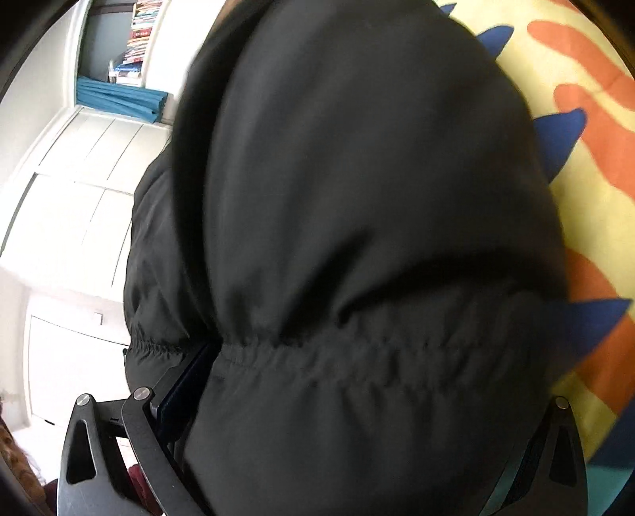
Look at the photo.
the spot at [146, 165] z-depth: 128.4 cm
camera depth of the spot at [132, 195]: 119.4 cm
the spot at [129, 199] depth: 117.5 cm
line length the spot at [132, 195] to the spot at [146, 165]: 26.9 cm
